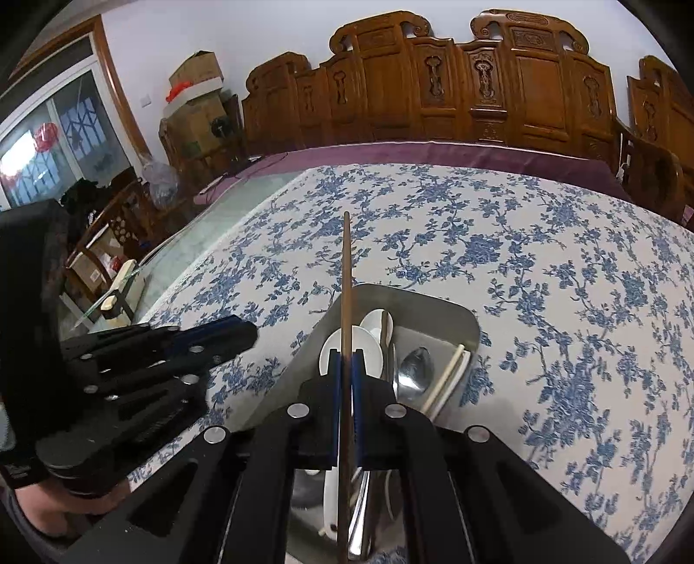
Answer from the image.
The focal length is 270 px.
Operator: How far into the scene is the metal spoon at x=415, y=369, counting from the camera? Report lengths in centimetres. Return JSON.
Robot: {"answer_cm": 19.9}
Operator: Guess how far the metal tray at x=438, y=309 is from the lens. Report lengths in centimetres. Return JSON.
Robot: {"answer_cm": 20.5}
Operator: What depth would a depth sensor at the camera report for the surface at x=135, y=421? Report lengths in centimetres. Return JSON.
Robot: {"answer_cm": 6.6}
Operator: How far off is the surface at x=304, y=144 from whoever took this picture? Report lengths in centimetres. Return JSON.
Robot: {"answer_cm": 136.1}
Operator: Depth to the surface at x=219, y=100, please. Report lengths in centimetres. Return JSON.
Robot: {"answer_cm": 136.0}
